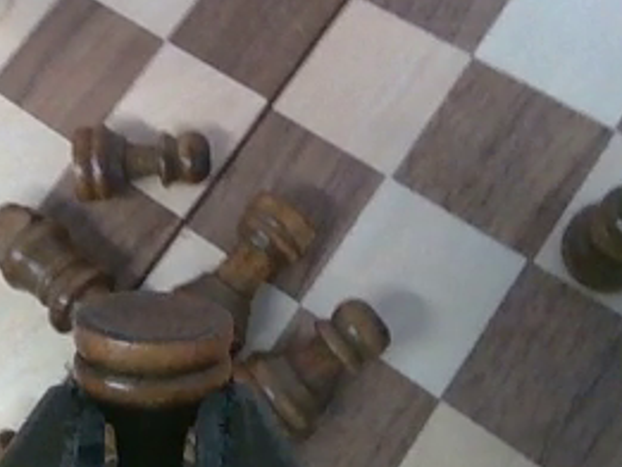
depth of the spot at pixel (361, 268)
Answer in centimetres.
18.5 cm
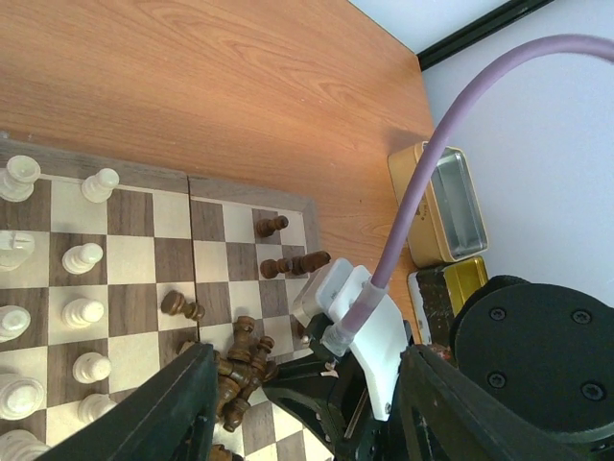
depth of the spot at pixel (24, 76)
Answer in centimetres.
23.8 cm
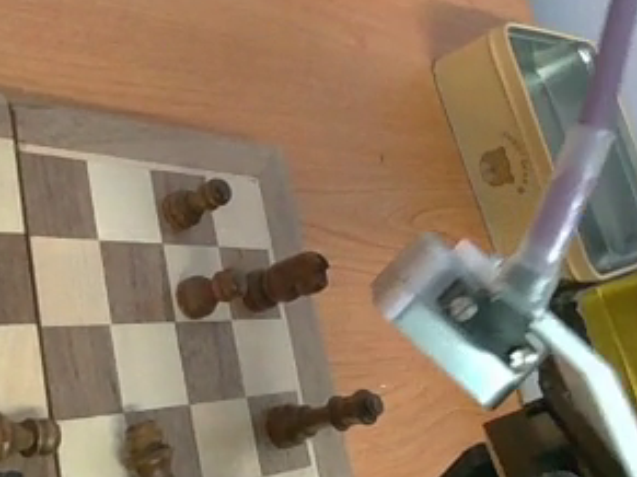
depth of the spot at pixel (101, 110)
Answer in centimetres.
35.5 cm
